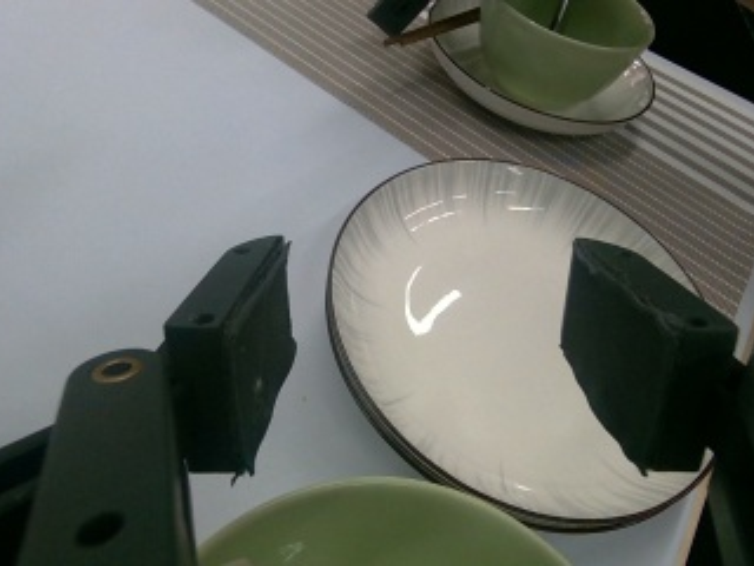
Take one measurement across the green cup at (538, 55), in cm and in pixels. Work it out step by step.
Physical size ≈ 10.1 cm
Edges: (484, 55), (639, 55)
Size in the image = 639 - 484 = 155 px
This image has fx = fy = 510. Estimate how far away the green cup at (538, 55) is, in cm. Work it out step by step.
Depth = focal length × physical size / size in the image = 510 × 10.1 / 155 = 33.2 cm
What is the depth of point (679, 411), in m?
0.078
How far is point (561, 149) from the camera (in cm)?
36.3
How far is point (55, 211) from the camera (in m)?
0.248
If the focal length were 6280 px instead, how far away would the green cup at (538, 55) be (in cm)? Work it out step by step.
Depth = focal length × physical size / size in the image = 6280 × 10.1 / 155 = 409.2 cm
